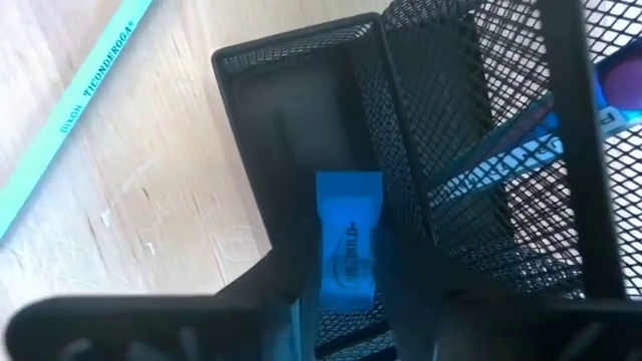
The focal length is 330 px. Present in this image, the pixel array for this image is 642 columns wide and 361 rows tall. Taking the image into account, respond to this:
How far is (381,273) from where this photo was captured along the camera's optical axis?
94 millimetres

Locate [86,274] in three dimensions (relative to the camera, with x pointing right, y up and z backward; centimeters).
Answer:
(-9.0, -3.6, -12.5)

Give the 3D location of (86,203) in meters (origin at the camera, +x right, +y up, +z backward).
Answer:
(-0.088, -0.008, -0.122)

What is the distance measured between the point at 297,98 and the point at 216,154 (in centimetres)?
3.9

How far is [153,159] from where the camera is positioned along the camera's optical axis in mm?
125

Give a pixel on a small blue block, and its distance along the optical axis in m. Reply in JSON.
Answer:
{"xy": [349, 241], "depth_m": 0.090}

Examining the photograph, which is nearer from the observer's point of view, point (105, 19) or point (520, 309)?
point (520, 309)

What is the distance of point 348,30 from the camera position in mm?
127

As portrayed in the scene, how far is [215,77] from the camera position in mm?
125

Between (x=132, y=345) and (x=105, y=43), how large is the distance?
0.120 m

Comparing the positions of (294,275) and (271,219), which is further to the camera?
(271,219)

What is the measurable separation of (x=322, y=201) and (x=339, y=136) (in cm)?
5.1

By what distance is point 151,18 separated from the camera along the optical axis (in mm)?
119

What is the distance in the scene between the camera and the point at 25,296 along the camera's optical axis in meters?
0.122

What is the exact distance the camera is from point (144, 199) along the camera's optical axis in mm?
125

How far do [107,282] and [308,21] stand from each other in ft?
0.426

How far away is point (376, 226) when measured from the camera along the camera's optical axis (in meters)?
0.091
